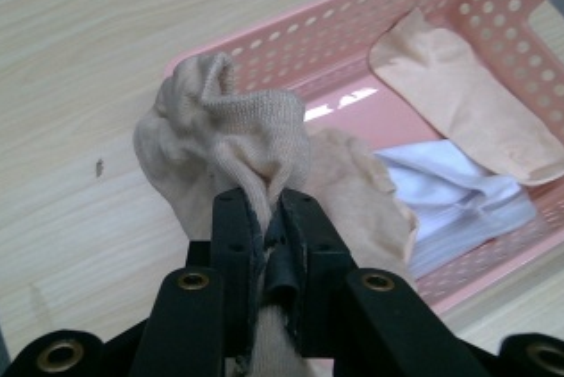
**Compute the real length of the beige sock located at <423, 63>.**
It measures roughly 177 millimeters.

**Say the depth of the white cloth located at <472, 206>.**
Around 278 millimeters.

